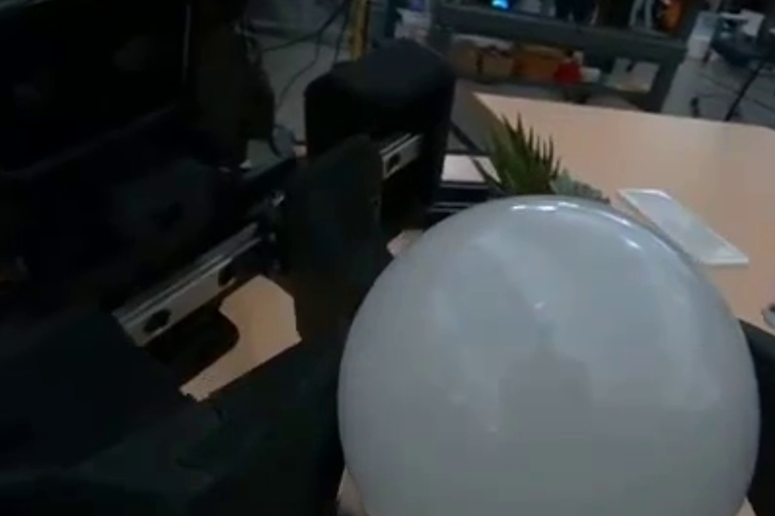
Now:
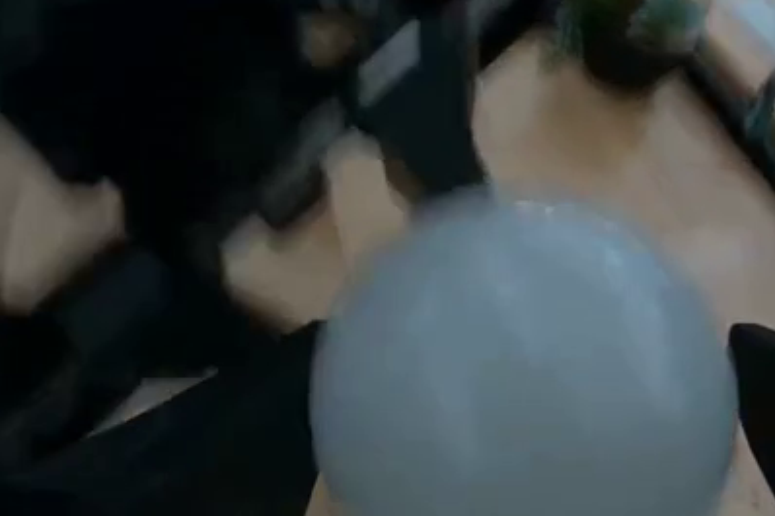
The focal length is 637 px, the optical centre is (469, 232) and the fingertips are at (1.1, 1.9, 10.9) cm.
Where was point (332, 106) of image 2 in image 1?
[247, 233]
